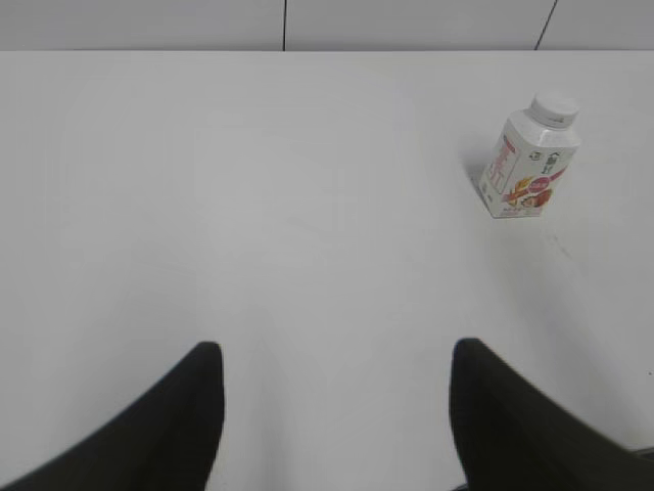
Seen from the camera, of the bottle seen at (526, 170) and pixel (560, 447) the further one is the bottle seen at (526, 170).
Seen from the camera, of pixel (198, 445) and pixel (11, 64) the further one is pixel (11, 64).
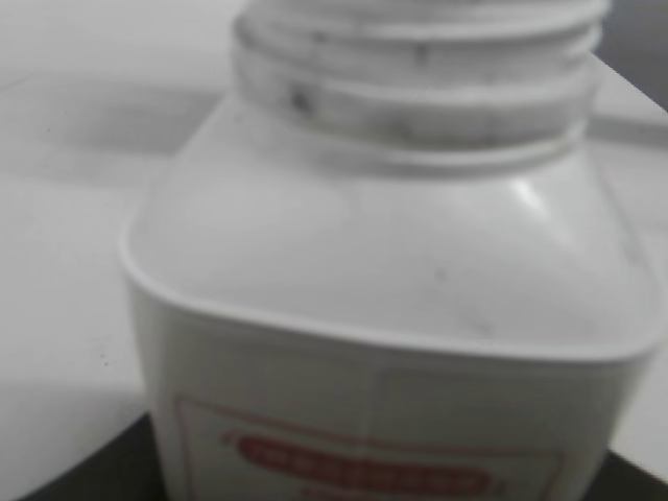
Seen from the camera, of pixel (117, 140) and pixel (92, 382) the further one is pixel (117, 140).
Seen from the camera, of pixel (77, 110) and pixel (85, 382) the further one is pixel (77, 110).
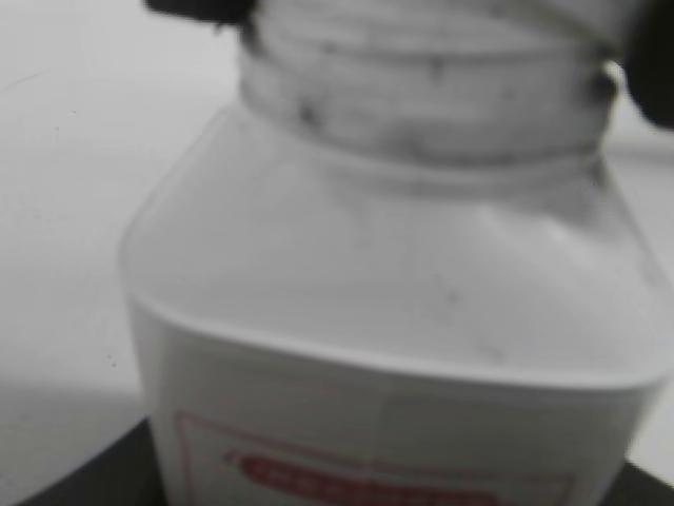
Seen from the camera, of pixel (7, 415) and pixel (661, 221) the further one is pixel (661, 221).
Seen from the camera, of pixel (103, 245) and pixel (54, 159) the further one is pixel (54, 159).
